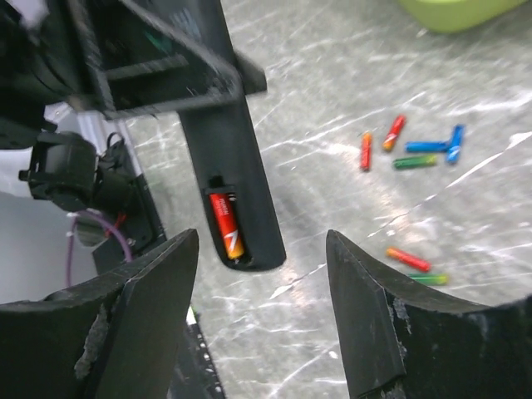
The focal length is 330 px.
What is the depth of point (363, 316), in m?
0.086
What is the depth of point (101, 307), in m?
0.069
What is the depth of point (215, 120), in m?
0.177
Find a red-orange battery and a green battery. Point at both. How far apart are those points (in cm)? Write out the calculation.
Red-orange battery: at (220, 203), depth ≈ 18.9 cm
Green battery: at (411, 162), depth ≈ 36.1 cm
Difference across the image ≈ 18.8 cm
Depth difference = 36.1 − 18.9 = 17.2 cm
Straight-line distance = √(difference across the image² + depth difference²) = √(18.8² + 17.2²) = 25.5 cm
